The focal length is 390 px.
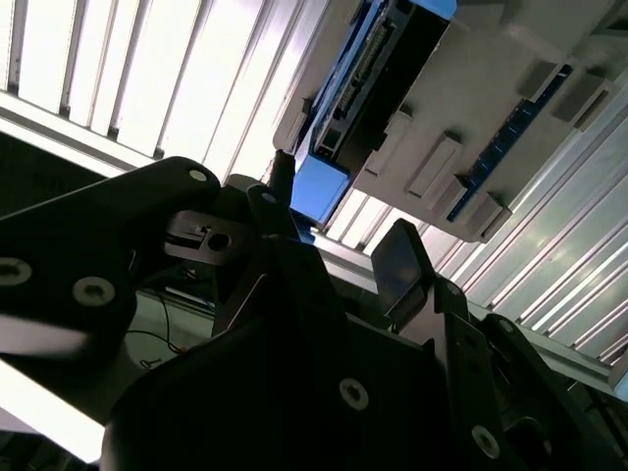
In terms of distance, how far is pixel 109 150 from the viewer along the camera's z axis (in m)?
0.330

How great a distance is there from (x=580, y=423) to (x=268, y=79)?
0.918ft

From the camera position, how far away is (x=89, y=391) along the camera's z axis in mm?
61

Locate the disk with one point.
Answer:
(374, 73)

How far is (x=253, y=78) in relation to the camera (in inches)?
11.67

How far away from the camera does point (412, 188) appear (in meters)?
0.322

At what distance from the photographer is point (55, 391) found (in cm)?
5.9

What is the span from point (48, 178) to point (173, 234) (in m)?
1.406

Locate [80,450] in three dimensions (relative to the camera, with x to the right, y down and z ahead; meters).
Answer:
(-0.037, 0.035, 0.061)

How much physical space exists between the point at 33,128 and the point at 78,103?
1.95 inches

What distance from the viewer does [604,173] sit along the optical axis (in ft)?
1.063

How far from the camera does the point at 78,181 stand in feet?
4.011

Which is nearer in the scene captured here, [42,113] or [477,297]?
[42,113]

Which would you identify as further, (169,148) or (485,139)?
(169,148)

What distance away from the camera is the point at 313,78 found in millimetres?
287

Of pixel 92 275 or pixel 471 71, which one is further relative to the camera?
pixel 471 71

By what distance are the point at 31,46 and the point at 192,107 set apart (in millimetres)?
123

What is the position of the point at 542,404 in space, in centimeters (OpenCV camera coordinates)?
(5.7, 4.3, 9.6)
